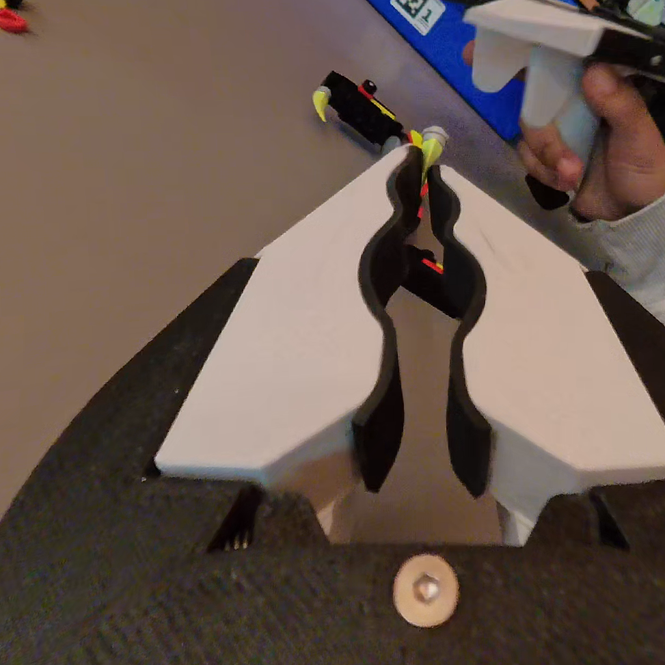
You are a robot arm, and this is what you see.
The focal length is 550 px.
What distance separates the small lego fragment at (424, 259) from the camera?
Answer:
23.6cm
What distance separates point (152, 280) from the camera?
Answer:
17.7cm
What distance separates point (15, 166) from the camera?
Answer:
17.1cm
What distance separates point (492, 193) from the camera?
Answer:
35.5cm
